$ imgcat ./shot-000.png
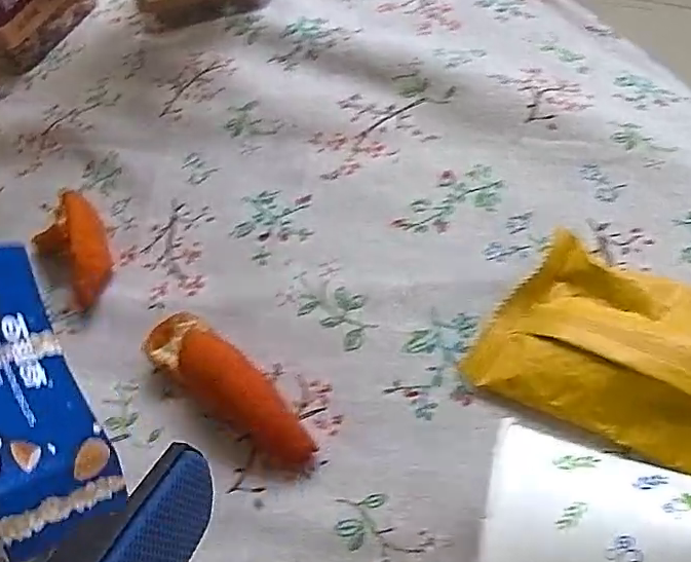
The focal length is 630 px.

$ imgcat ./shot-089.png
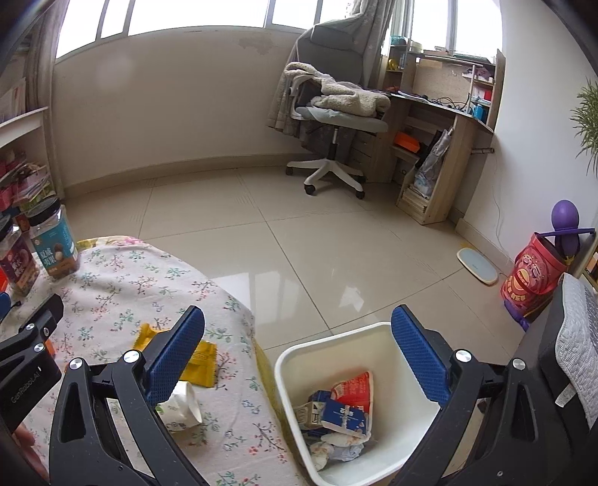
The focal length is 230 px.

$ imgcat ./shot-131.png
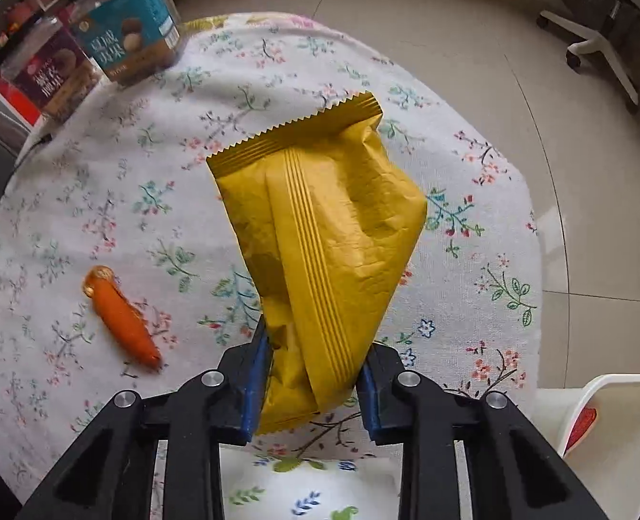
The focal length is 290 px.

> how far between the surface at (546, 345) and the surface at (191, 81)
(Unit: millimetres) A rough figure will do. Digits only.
589
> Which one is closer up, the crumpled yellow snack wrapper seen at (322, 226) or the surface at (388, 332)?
crumpled yellow snack wrapper seen at (322, 226)
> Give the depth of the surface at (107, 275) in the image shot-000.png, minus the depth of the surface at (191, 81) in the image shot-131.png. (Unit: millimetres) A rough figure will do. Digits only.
71
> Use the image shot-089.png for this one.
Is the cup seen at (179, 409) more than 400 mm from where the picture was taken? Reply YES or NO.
NO
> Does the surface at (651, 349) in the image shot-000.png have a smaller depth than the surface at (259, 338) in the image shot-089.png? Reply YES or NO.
YES
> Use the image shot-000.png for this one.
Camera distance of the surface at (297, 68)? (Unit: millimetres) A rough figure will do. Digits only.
345
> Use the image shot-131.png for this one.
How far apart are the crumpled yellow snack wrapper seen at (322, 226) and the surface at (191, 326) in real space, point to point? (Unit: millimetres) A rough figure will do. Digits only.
107
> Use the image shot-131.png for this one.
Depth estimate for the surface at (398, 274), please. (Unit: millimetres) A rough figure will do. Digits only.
90
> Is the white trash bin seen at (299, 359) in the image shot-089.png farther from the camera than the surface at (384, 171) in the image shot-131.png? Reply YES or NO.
YES
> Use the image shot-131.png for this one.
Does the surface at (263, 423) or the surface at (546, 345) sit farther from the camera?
surface at (546, 345)
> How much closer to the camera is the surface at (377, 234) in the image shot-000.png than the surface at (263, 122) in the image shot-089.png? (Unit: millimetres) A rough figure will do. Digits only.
1165
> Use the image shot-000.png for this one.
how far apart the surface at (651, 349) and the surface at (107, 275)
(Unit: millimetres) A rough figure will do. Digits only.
237
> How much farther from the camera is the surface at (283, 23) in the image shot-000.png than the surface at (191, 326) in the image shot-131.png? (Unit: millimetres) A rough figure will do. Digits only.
208
